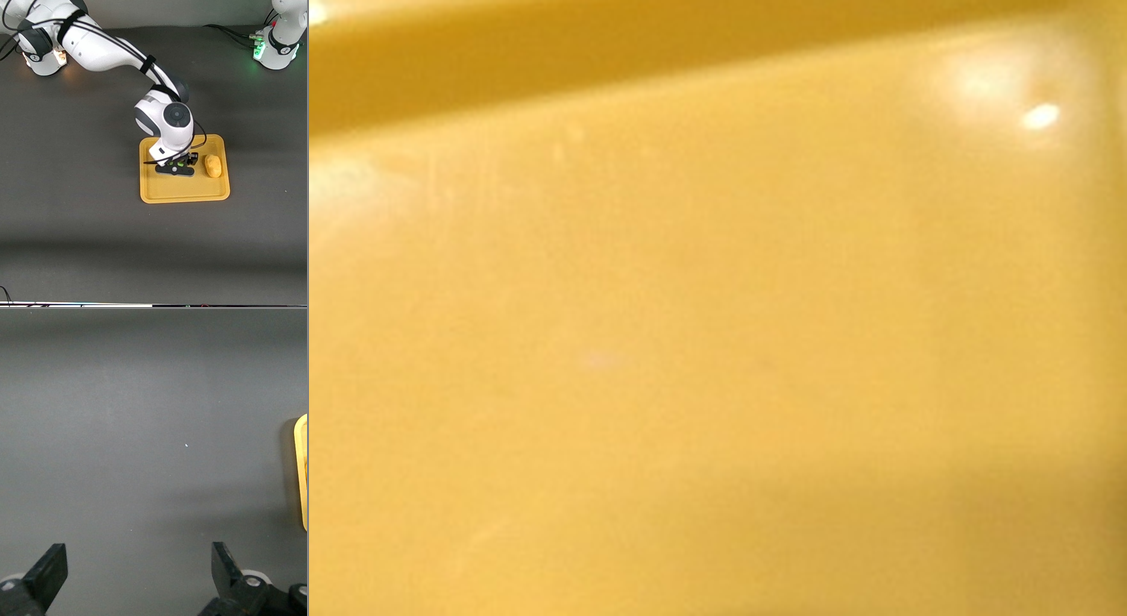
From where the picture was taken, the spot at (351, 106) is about 19.4 cm away.
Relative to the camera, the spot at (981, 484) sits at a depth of 21.1 cm.
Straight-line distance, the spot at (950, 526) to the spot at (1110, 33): 8.9 cm.
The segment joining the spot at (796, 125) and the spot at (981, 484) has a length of 7.3 cm.
